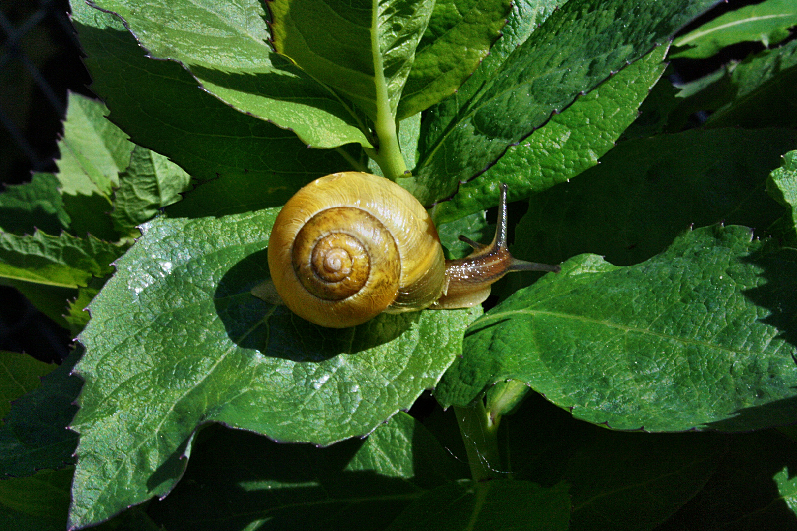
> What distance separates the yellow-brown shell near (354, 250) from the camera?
0.118 metres
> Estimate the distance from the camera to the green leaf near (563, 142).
0.122 metres
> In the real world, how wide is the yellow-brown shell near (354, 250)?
0.021 metres
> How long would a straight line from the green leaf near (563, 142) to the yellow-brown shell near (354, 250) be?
0.030 metres
